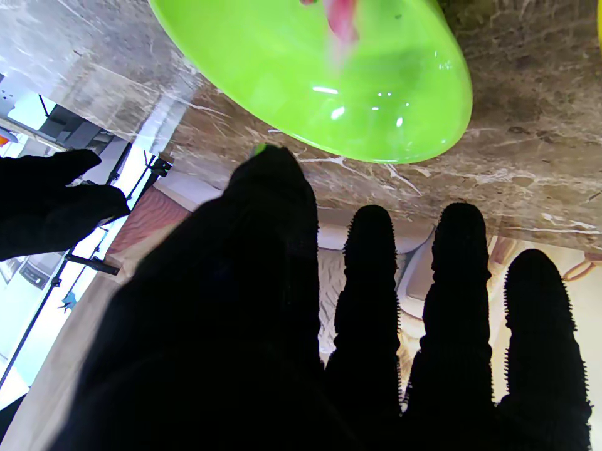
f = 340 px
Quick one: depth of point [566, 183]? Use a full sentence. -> From where the picture was taken, point [566, 183] is about 24.2 cm away.
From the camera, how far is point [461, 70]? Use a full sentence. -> The camera is separated from point [461, 70] by 11.9 cm.
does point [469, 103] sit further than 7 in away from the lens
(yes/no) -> No.
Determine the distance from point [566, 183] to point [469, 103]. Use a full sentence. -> The real-world distance between point [566, 183] and point [469, 103] is approximately 17.6 cm.
